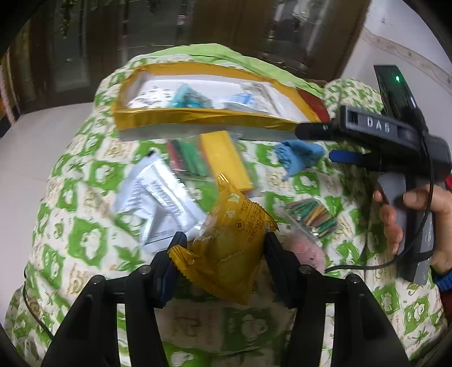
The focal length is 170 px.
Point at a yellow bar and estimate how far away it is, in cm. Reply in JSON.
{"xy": [226, 161], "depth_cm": 16.7}
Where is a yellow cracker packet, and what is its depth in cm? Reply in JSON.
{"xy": [229, 240], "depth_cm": 9.6}
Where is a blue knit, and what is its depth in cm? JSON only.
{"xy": [299, 155], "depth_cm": 19.8}
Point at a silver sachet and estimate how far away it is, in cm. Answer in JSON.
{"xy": [158, 198], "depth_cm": 14.1}
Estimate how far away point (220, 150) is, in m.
0.174
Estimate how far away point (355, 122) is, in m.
0.098
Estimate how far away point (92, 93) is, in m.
0.908
